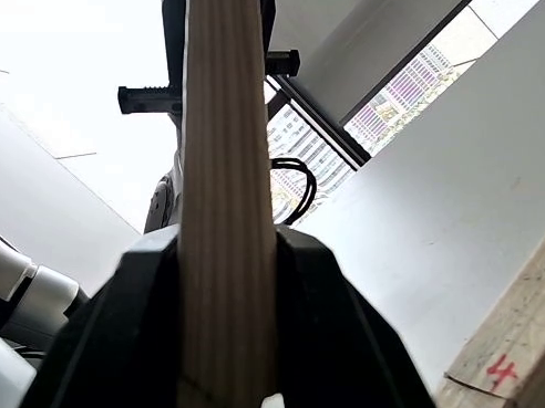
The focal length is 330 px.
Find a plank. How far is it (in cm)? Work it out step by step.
Position in the image: (227, 146)
Endpoints: (182, 191), (269, 191)
Apparent size = 269 - 182 = 87 px
True size ≈ 2.2 cm
Depth = focal length * true size / apparent size = 330 * 2.2 / 87 = 8.3 cm
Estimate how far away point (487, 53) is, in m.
0.490
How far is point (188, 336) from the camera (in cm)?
7.5
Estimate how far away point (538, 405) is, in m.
0.130
